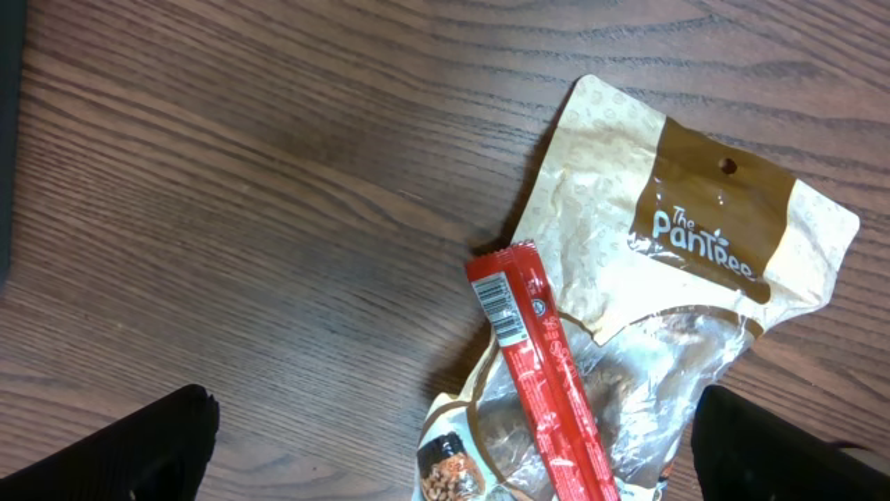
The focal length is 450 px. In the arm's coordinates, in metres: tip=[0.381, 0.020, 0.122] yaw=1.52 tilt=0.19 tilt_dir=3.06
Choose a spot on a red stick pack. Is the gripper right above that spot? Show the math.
Red stick pack: pixel (508, 277)
Where the gripper would land: (443, 252)
Error right in the image ≈ 0.028 m
Error up in the image ≈ -0.007 m
Image right, in the arm's axes = (cos(yaw), sin(yaw)) = (cos(1.52), sin(1.52)) = (0.051, 0.999)
Image up, in the arm's axes = (-sin(yaw), cos(yaw)) = (-0.999, 0.051)
Move = error right · image right + error up · image up = 0.028 · (0.051, 0.999) + (-0.007) · (-0.999, 0.051) = (0.008, 0.028) m
Goal = tip + move = (0.381, 0.020) + (0.008, 0.028) = (0.389, 0.048) m
Distance to move = √(0.008² + 0.028²) = 0.029 m
Lined up (within 0.02 m)? 0.029 ≥ 0.02, so no
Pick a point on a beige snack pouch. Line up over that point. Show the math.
Beige snack pouch: pixel (693, 244)
Where the gripper would land: (443, 252)
Error right in the image ≈ 0.107 m
Error up in the image ≈ 0.010 m
Image right, in the arm's axes = (cos(yaw), sin(yaw)) = (cos(1.52), sin(1.52)) = (0.051, 0.999)
Image up, in the arm's axes = (-sin(yaw), cos(yaw)) = (-0.999, 0.051)
Move = error right · image right + error up · image up = 0.107 · (0.051, 0.999) + 0.010 · (-0.999, 0.051) = (-0.005, 0.107) m
Goal = tip + move = (0.381, 0.020) + (-0.005, 0.107) = (0.376, 0.127) m
Distance to move = √((-0.005)² + 0.107²) = 0.107 m
Lined up before the move (within 0.02 m)? 0.107 ≥ 0.02, so no
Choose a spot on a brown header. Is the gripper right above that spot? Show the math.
Brown header: pixel (712, 206)
Where the gripper would land: (443, 252)
Error right in the image ≈ 0.116 m
Error up in the image ≈ 0.026 m
Image right, in the arm's axes = (cos(yaw), sin(yaw)) = (cos(1.52), sin(1.52)) = (0.051, 0.999)
Image up, in the arm's axes = (-sin(yaw), cos(yaw)) = (-0.999, 0.051)
Move = error right · image right + error up · image up = 0.116 · (0.051, 0.999) + 0.026 · (-0.999, 0.051) = (-0.020, 0.117) m
Goal = tip + move = (0.381, 0.020) + (-0.020, 0.117) = (0.361, 0.137) m
Distance to move = √((-0.020)² + 0.117²) = 0.119 m
Lined up (within 0.02 m)? 0.119 ≥ 0.02, so no
